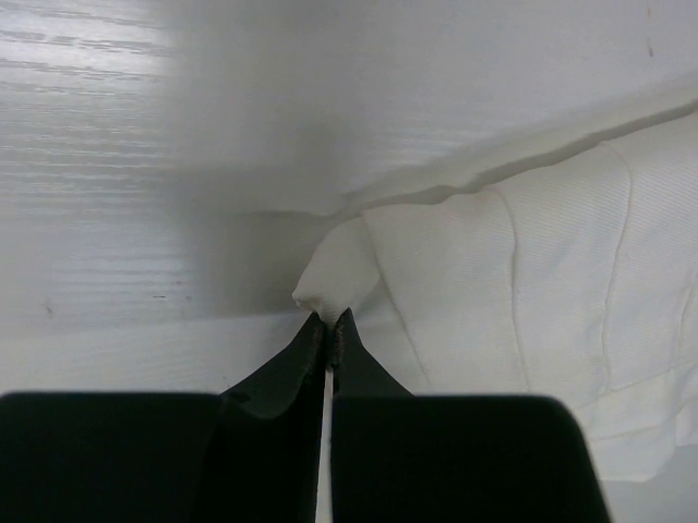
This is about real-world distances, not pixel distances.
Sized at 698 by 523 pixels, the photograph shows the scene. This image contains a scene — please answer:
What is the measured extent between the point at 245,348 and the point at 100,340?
0.154 feet

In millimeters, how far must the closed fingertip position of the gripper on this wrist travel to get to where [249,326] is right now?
29

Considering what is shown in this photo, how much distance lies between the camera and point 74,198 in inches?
4.56

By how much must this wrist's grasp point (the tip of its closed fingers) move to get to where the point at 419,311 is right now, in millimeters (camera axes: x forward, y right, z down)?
(15, 33, 1)

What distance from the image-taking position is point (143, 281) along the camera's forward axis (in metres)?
0.132

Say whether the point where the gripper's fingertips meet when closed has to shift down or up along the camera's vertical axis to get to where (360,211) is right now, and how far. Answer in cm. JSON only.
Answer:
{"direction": "up", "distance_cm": 3.4}

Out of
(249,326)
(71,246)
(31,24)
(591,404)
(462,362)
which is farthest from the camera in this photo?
(591,404)

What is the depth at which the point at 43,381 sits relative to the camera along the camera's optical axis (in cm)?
14.0

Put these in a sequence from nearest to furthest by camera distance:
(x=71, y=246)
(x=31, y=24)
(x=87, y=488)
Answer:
(x=87, y=488) → (x=31, y=24) → (x=71, y=246)

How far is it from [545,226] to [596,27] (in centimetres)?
6.5

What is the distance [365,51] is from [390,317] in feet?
0.303

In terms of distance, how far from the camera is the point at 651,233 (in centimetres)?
18.0

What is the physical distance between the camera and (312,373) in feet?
0.297

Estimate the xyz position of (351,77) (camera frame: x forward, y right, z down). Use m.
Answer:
(0.120, 0.001, -0.053)

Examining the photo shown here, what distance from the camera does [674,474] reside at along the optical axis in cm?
30.5

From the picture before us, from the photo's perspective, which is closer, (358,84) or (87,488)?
(87,488)

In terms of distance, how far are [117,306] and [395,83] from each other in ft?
0.358

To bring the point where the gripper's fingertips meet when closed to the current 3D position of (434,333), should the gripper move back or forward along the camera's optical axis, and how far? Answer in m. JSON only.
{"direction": "forward", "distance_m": 0.024}

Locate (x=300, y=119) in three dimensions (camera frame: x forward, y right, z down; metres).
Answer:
(0.121, -0.014, -0.042)

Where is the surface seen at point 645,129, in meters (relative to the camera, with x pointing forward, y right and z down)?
(0.154, 0.107, -0.050)

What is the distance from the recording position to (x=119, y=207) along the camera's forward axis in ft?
0.394

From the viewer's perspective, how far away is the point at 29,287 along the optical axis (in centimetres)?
12.4

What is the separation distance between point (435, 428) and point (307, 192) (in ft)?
0.353

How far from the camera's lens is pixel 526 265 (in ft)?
0.547

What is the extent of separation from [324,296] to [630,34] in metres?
0.129

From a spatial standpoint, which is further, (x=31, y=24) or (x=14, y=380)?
(x=14, y=380)

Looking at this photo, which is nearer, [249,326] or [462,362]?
[249,326]
